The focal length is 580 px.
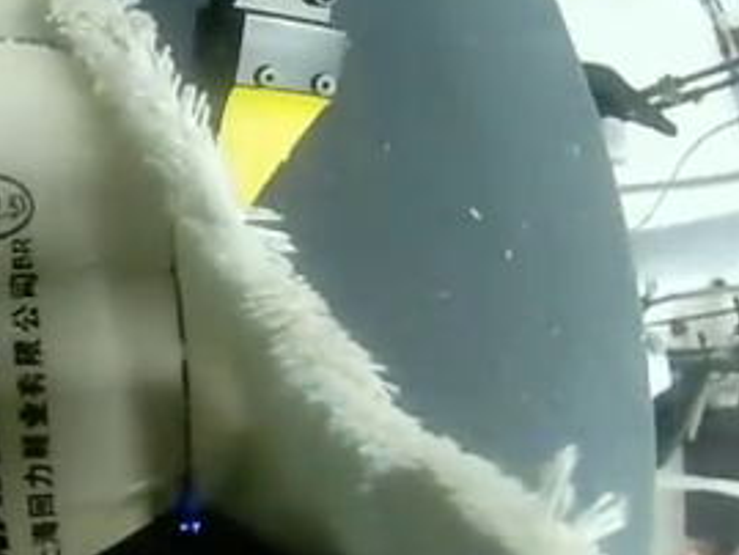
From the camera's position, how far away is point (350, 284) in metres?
0.15

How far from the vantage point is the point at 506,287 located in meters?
0.19

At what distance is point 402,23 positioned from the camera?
18.3 centimetres

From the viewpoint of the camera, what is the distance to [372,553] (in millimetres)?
72

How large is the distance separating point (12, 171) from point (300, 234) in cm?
7.6

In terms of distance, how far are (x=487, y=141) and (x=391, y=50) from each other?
46 millimetres

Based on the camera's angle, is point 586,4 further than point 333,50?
Yes

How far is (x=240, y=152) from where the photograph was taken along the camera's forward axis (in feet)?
0.33

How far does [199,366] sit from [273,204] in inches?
2.23

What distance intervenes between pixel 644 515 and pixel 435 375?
0.17 meters

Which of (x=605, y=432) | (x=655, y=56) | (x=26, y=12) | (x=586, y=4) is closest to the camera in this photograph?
(x=26, y=12)

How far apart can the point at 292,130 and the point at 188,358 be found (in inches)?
1.78

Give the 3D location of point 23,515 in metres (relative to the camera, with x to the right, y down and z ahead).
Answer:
(-0.059, 0.043, 0.083)

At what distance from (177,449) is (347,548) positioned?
0.138 feet

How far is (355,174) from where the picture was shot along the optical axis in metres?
0.16

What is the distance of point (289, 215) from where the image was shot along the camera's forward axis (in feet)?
0.47

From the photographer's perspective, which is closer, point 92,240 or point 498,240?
point 92,240

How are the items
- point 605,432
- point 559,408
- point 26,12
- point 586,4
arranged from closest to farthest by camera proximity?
point 26,12 < point 559,408 < point 605,432 < point 586,4

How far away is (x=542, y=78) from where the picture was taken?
0.23 meters

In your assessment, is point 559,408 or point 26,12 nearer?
point 26,12

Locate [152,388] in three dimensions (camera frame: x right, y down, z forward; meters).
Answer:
(-0.039, 0.020, 0.098)

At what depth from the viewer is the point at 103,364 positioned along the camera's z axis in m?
0.09

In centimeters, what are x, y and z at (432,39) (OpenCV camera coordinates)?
(2.6, -8.1, 19.0)
